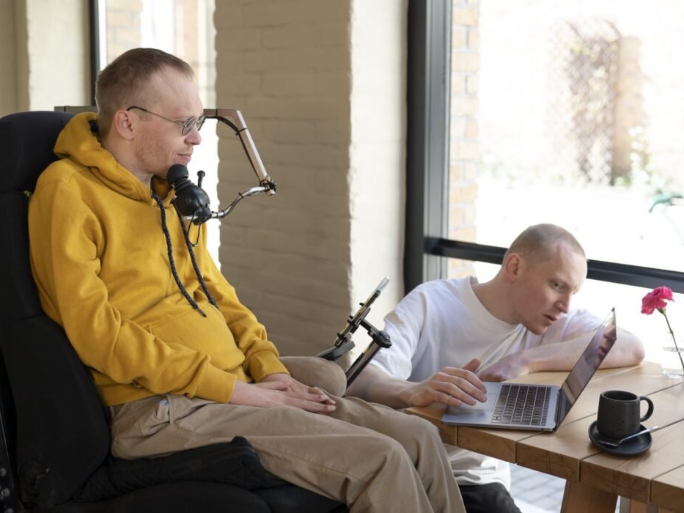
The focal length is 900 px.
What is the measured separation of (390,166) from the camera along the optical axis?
119 inches

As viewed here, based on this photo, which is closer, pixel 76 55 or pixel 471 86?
pixel 471 86

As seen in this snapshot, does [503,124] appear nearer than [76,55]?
Yes

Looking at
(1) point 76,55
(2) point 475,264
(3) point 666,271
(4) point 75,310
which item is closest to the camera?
(4) point 75,310

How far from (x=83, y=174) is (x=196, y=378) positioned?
503 mm

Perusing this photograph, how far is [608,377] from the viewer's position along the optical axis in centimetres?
214

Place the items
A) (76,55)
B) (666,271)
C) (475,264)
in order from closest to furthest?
1. (666,271)
2. (475,264)
3. (76,55)

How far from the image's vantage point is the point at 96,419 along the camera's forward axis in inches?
72.3

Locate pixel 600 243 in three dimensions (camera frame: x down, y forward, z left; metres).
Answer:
(-0.04, 2.70, -0.78)

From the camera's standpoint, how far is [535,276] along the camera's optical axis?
2.28 metres

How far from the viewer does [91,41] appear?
4380mm

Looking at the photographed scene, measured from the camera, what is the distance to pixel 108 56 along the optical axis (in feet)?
14.4

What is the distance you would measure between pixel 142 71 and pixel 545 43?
135cm

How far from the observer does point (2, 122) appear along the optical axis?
77.1 inches

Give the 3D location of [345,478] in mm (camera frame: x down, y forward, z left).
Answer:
(432, 1746, -7)

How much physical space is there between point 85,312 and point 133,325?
109 mm

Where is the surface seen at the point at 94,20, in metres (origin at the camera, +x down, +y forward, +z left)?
(-1.14, 4.34, 1.19)

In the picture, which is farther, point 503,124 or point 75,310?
point 503,124

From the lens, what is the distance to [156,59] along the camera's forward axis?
2.00 m

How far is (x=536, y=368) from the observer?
2157 millimetres

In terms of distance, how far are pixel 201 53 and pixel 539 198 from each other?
5.29 feet

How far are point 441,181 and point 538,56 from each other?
524 mm

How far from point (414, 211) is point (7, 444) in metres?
1.62
